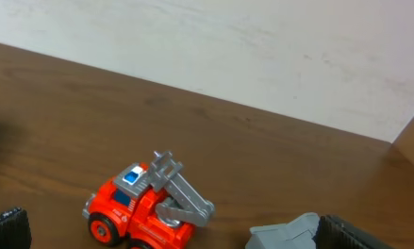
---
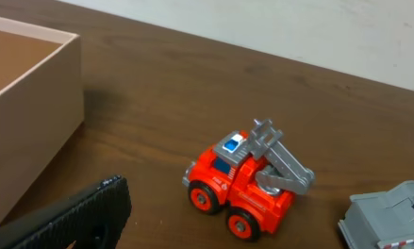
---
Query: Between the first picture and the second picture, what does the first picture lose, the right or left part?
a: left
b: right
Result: a
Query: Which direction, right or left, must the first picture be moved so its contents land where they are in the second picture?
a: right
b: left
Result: a
